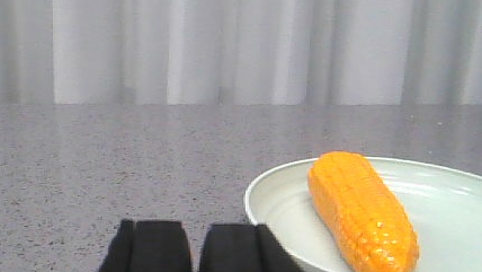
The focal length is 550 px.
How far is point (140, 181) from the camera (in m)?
0.465
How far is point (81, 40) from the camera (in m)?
0.688
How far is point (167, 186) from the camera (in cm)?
45.2
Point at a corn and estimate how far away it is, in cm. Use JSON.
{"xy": [363, 213], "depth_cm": 32.1}
